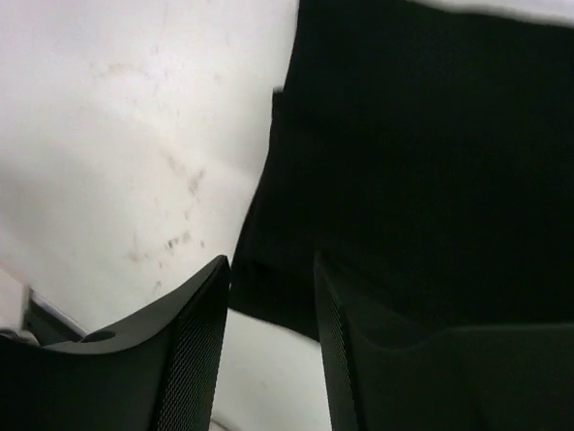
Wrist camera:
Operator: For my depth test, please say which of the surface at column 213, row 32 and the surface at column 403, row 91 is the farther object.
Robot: The surface at column 213, row 32
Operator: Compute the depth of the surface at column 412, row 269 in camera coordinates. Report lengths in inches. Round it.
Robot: Approx. 8 inches
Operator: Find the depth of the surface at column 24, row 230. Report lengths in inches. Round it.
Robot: Approx. 13 inches
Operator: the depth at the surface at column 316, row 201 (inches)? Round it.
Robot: Approx. 8 inches
